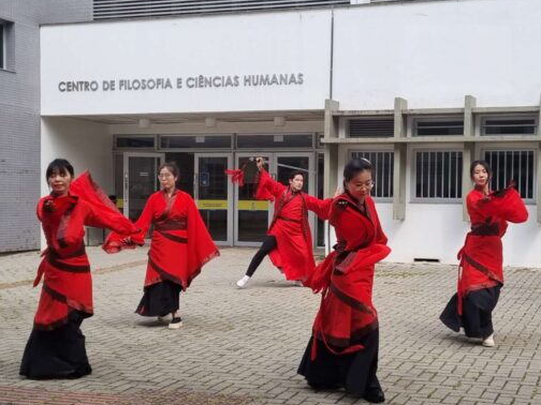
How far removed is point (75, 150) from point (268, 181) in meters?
9.69

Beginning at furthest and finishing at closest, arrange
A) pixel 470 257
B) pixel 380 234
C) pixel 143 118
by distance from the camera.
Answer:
pixel 143 118, pixel 470 257, pixel 380 234

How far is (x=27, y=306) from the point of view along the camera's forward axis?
35.4 feet

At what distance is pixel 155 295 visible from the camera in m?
8.89

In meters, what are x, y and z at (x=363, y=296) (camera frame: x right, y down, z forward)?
(0.64, 0.65, 5.87)

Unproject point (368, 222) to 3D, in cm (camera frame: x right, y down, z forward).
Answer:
(68, 14, 593)

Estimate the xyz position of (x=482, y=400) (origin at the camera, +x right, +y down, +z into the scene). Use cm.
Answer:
(144, 135, 576)

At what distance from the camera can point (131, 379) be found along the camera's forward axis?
6.57m

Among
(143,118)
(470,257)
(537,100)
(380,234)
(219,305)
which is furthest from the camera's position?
(143,118)

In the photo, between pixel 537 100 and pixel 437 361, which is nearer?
pixel 437 361

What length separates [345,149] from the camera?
16.5m

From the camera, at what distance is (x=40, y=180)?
61.1 feet

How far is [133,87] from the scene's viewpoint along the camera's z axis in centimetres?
1779

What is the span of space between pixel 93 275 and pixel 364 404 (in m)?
9.38

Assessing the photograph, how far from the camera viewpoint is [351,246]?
5.99 metres

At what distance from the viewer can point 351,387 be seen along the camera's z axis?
18.9 ft

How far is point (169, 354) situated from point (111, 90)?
11.3 meters

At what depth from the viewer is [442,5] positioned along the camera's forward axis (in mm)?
15461

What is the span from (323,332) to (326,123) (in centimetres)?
1021

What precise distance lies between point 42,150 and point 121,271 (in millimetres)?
4745

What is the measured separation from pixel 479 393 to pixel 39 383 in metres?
3.23

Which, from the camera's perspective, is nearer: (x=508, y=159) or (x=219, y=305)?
(x=219, y=305)
